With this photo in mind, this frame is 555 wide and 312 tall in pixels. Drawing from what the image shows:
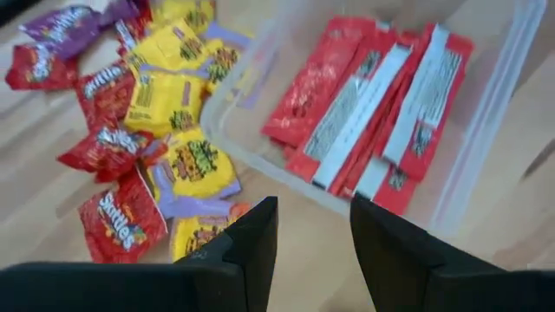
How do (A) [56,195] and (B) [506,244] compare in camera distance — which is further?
(A) [56,195]

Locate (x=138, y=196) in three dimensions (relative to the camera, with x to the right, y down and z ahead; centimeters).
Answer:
(-13.1, 3.5, 25.9)

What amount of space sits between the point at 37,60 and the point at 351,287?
1.411 feet

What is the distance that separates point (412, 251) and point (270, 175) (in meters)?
0.201

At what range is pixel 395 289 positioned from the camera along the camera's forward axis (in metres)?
0.067

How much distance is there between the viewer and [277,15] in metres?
0.331

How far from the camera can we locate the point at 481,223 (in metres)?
0.221

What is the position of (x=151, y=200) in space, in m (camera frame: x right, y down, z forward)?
(-0.118, 0.038, 0.256)

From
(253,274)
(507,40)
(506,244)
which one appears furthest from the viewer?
(507,40)

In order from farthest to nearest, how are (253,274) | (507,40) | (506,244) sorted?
(507,40) → (506,244) → (253,274)

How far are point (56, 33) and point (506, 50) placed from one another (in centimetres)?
51.1

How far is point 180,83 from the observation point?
289 mm

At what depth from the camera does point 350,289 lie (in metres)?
0.216

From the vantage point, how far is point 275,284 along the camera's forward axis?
0.737 ft

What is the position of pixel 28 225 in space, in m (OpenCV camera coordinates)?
(-0.249, 0.066, 0.274)

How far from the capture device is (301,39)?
0.312m

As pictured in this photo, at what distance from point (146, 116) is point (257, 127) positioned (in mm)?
116

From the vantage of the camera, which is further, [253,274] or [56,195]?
[56,195]

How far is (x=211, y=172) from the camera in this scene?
0.850ft

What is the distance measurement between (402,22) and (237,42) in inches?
7.17

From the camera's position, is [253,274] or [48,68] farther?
[48,68]

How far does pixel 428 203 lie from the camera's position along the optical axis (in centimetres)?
23.2

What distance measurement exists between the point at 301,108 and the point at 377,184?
0.324 ft
